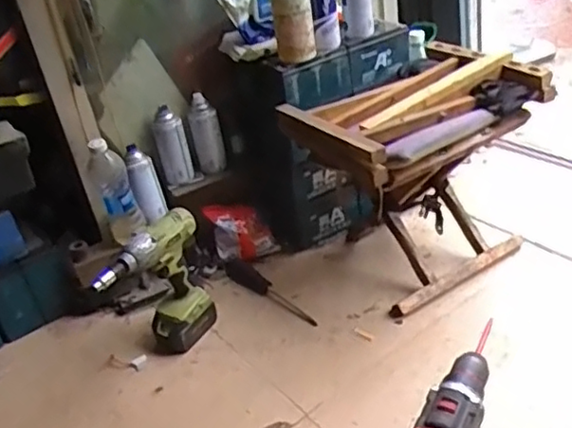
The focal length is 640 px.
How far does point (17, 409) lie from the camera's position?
3.633 ft

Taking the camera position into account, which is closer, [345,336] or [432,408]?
[432,408]

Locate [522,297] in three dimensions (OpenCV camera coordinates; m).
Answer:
(0.421, 0.150, 1.177)

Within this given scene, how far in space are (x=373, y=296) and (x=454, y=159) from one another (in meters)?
0.298

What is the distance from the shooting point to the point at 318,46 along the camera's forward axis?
1271 millimetres

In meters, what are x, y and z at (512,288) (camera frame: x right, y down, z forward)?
(0.413, 0.136, 1.201)

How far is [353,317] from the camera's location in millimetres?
1192

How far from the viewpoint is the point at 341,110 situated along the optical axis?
3.997ft

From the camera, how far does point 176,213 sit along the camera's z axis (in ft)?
3.723

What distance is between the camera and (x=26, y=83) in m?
1.228

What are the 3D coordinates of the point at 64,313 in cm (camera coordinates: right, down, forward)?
(-45.7, 20.6, 130.7)

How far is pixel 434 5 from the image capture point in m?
1.703

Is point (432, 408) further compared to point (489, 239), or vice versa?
point (489, 239)

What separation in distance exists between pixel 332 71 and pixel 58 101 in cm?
55.1

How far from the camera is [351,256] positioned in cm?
137.9

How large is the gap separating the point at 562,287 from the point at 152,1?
3.219 feet

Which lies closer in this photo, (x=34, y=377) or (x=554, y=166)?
(x=34, y=377)

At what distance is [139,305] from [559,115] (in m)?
1.363

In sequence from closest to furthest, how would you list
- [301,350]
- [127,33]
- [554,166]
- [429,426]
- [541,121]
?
1. [429,426]
2. [301,350]
3. [127,33]
4. [554,166]
5. [541,121]

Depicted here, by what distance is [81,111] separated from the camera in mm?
1277

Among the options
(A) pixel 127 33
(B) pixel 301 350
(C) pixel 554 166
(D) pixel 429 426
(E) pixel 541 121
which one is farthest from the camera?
(E) pixel 541 121

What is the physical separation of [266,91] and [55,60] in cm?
45.1

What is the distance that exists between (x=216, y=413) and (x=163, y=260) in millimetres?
272
